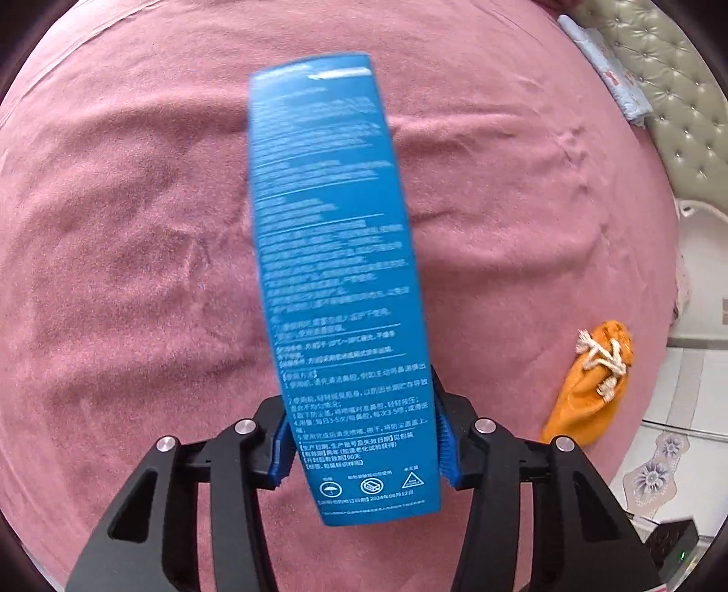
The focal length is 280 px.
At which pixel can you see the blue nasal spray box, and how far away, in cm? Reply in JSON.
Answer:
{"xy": [336, 273], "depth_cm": 7.6}

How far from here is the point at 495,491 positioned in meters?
0.050

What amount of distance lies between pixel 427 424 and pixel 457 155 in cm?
16.1

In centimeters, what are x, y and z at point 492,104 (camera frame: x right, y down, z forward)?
(10.8, -17.1, 17.5)

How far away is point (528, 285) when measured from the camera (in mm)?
176

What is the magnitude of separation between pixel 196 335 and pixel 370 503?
10.1 cm

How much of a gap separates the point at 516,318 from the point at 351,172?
0.498 feet

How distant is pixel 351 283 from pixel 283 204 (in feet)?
0.098

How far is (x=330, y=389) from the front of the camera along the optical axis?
78 mm

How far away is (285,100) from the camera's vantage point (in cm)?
7.0

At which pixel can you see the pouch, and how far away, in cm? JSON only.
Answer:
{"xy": [591, 387], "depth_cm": 16.8}

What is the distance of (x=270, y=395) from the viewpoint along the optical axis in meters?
0.123

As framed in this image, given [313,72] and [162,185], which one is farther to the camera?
[162,185]

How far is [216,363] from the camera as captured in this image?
11.4 centimetres

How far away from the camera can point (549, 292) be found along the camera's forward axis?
18.4 cm

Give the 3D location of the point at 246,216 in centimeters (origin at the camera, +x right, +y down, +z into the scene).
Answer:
(-5.6, -4.1, 11.9)

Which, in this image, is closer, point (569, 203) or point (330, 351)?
point (330, 351)

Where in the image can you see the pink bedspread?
(113,273)

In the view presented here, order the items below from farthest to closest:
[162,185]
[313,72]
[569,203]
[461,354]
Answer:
[569,203]
[461,354]
[162,185]
[313,72]

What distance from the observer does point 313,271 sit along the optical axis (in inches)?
2.97
